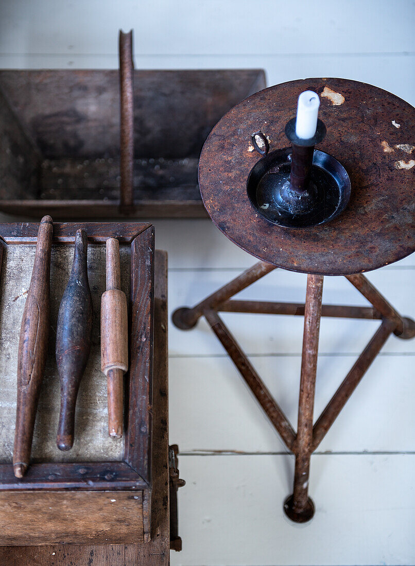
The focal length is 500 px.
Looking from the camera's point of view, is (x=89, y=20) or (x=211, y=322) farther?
(x=89, y=20)

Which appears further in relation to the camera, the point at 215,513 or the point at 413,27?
the point at 413,27

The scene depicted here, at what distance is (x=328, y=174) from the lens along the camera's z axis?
3.39 ft

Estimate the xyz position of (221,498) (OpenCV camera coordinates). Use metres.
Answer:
(0.04, 0.59, 1.36)

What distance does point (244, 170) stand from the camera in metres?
1.04

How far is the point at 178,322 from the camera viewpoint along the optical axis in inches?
63.9

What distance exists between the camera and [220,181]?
1026 millimetres

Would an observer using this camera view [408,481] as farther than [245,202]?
Yes

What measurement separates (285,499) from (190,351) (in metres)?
0.52

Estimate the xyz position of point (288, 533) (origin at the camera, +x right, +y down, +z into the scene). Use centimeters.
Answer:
(21, 66, 132)

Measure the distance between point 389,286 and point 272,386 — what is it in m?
0.56

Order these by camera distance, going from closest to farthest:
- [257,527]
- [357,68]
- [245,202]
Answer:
[245,202] < [257,527] < [357,68]

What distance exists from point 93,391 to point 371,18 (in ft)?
7.33

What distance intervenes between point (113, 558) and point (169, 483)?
17cm

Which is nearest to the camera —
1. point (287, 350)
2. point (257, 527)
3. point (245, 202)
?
point (245, 202)

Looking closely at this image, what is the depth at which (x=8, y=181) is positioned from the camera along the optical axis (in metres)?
1.68

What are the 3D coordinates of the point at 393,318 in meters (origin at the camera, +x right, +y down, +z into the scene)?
(0.57, 0.11, 1.52)

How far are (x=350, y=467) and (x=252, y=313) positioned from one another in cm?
53

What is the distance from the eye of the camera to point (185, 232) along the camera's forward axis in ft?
5.98

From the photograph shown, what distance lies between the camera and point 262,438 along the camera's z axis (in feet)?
4.79

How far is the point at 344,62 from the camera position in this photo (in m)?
2.17

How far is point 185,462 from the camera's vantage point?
4.64 feet

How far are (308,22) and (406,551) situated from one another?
214 cm
